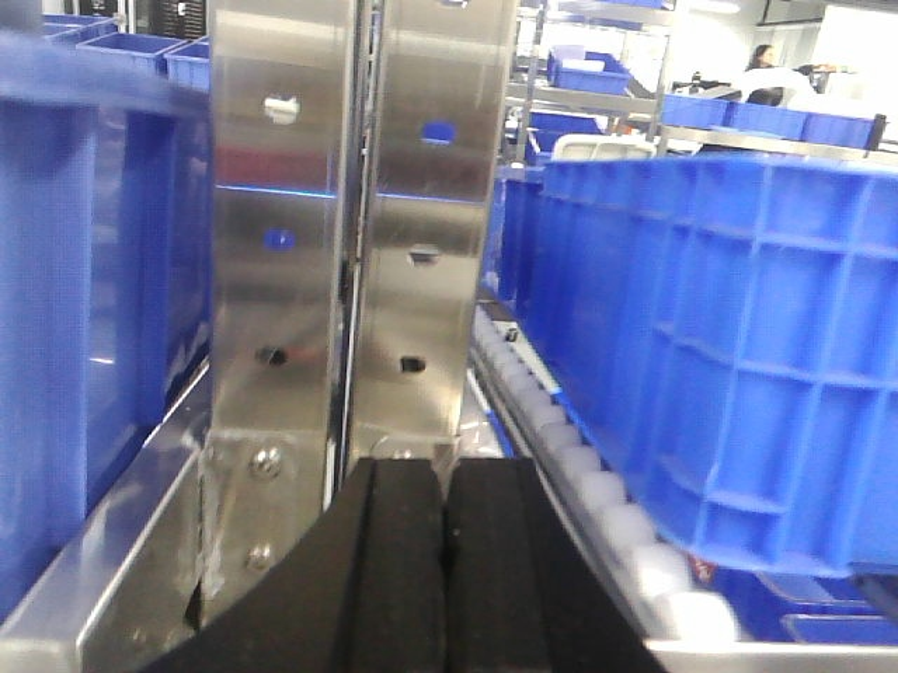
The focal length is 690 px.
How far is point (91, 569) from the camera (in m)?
0.224
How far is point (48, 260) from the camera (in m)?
0.210
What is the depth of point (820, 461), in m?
0.269
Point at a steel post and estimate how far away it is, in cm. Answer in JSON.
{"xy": [400, 239], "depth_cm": 27.4}
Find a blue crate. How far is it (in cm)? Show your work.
Pixel: (728, 349)
Opposite edges: (699, 156), (699, 555)
Size in pixels = 555 − 156 = 399 px
Actual size ≈ 16.1 cm
Distance = focal length × actual size ÷ size in pixels = 690 × 16.1 ÷ 399 = 27.8 cm
